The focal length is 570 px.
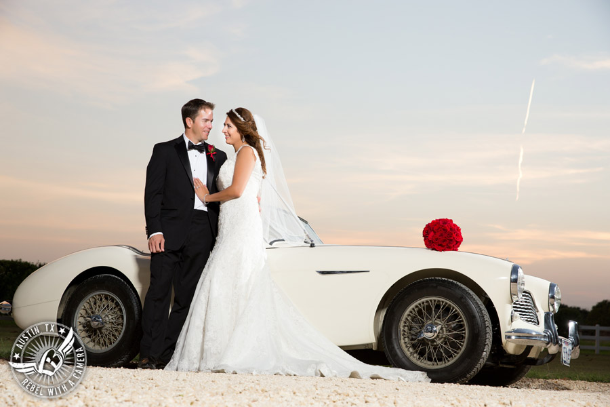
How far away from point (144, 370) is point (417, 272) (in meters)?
2.72

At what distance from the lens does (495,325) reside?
537 centimetres

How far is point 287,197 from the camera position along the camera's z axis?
622 centimetres

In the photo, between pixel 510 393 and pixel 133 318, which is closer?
pixel 510 393

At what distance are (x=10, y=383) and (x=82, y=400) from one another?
0.94 m

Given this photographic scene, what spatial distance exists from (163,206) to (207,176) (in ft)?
1.84

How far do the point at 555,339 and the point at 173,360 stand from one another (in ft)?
12.2

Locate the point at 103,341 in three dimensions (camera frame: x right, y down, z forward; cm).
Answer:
(-223, 153, 627)

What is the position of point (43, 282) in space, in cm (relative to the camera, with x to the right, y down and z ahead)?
(-307, 93, 666)

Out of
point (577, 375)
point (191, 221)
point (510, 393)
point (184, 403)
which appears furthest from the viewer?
point (577, 375)

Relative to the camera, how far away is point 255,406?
11.4 feet

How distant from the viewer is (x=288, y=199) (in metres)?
6.23

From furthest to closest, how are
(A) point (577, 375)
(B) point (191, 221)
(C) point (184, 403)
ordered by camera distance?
(A) point (577, 375), (B) point (191, 221), (C) point (184, 403)

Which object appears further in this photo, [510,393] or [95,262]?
[95,262]

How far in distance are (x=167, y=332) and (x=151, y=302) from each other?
1.17 feet

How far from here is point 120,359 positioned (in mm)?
6148

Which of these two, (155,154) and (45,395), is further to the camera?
(155,154)

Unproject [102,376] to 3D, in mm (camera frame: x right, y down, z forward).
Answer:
(-1613, 1371, 4504)

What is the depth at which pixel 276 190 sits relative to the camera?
20.3 ft

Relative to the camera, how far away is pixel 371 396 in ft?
12.7

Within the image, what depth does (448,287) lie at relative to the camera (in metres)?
5.29

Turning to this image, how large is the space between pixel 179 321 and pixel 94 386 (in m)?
1.81

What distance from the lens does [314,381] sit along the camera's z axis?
4523 mm
